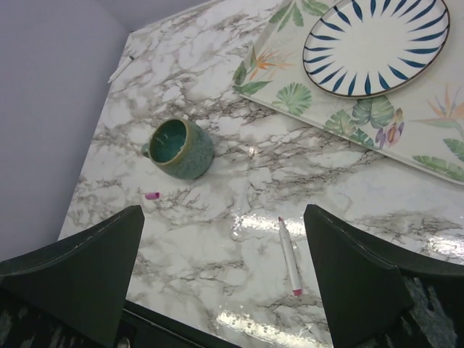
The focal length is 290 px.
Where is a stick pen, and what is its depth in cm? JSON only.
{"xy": [290, 255], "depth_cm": 40.6}
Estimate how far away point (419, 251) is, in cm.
33.5
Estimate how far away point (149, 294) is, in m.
0.52
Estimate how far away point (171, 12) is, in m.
0.79
